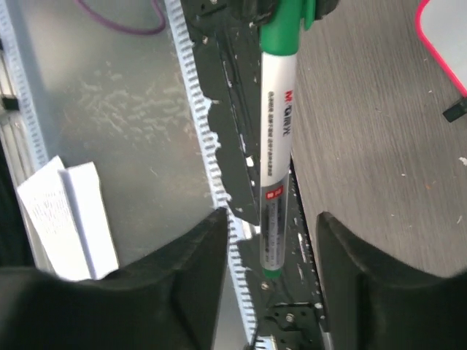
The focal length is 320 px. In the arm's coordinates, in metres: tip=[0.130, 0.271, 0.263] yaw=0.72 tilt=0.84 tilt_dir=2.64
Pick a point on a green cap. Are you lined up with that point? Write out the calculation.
Green cap: at (281, 30)
Spot straight below the gripper: (348, 174)
Gap right in the image ≈ 0.026 m (as if seen from straight overhead; perspective puts the point's pixel left of the landing spot)
Gap up in the image ≈ 0.063 m
Image right, in the arm's axes = (cos(yaw), sin(yaw)) = (cos(0.72), sin(0.72)) = (0.752, 0.659)
Image up, in the arm's axes = (-sin(yaw), cos(yaw)) = (-0.659, 0.752)
Move = gap right × image right + gap up × image up = 0.026 × (0.752, 0.659) + 0.063 × (-0.659, 0.752) = (-0.022, 0.065) m
New position = tip + move = (0.130, 0.271) + (-0.022, 0.065) = (0.108, 0.336) m
Length of the move = √((-0.022)² + 0.065²) = 0.069 m
Lined up (within 0.02 m)? 0.069 ≥ 0.02, so no
